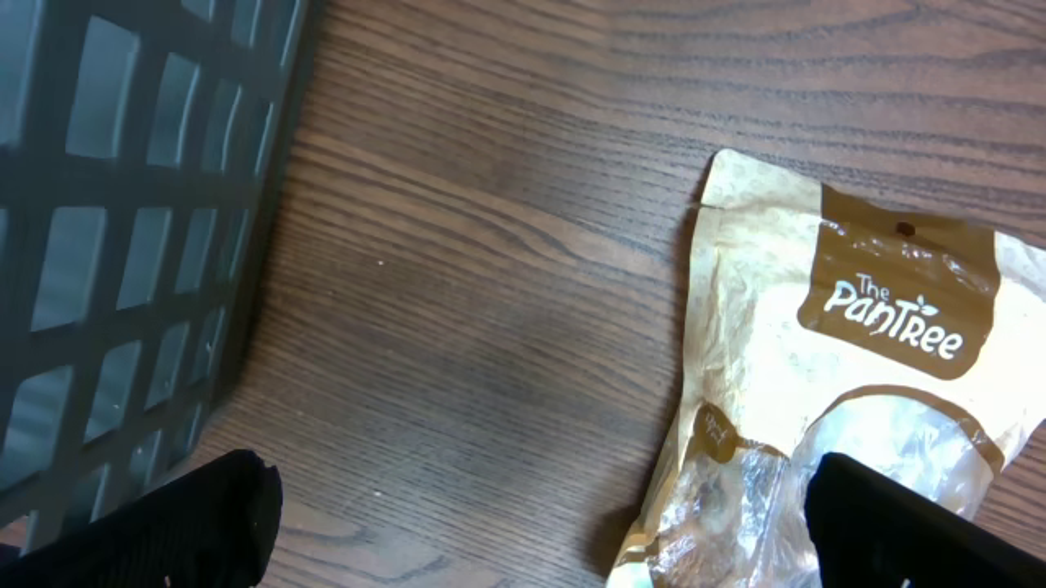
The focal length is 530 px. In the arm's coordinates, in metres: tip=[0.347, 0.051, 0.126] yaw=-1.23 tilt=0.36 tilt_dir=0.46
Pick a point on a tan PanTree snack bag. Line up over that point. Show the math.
Tan PanTree snack bag: at (867, 335)
Where the gripper would land: (535, 342)
Error right in the picture ~ 0.123 m
Error up in the picture ~ 0.011 m
Picture right, in the arm's axes = (cos(yaw), sin(yaw)) = (cos(-1.23), sin(-1.23)) = (0.334, -0.942)
Picture up, in the arm's axes = (-sin(yaw), cos(yaw)) = (0.942, 0.334)
Move = error right * picture right + error up * picture up = 0.123 * (0.334, -0.942) + 0.011 * (0.942, 0.334) = (0.051, -0.112) m
Goal = tip + move = (0.347, 0.051) + (0.051, -0.112) = (0.398, -0.061) m
Length of the move = sqrt(0.051**2 + (-0.112)**2) = 0.123 m
Lined up before the move (within 0.02 m)? 0.123 >= 0.02, so no
